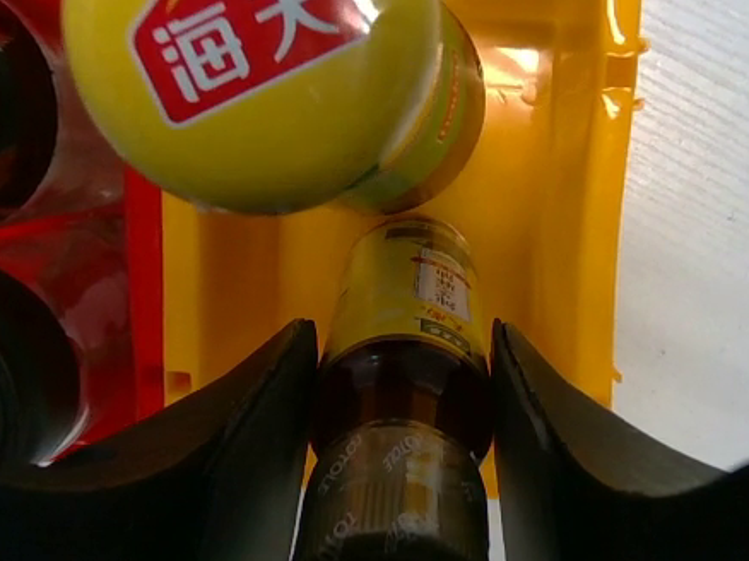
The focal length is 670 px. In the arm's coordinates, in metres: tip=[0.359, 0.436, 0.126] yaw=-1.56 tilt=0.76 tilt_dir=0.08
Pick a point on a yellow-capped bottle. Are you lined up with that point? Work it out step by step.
Yellow-capped bottle: pixel (271, 57)
Going straight down, the gripper lands at: (404, 337)
Gap right in the image: about -0.001 m
Gap up in the image: about 0.046 m
Image right, in the arm's axes = (cos(yaw), sin(yaw)) = (cos(-1.56), sin(-1.56)) = (0.011, -1.000)
Image up, in the arm's axes = (-sin(yaw), cos(yaw)) = (1.000, 0.011)
Move = gap right * image right + gap up * image up = -0.001 * (0.011, -1.000) + 0.046 * (1.000, 0.011) = (0.046, 0.002) m
New position = tip + move = (0.359, 0.436) + (0.046, 0.002) = (0.405, 0.438) m
Length of the move = sqrt(0.046^2 + 0.002^2) = 0.046 m
Lined up (within 0.02 m)? 0.046 >= 0.02, so no
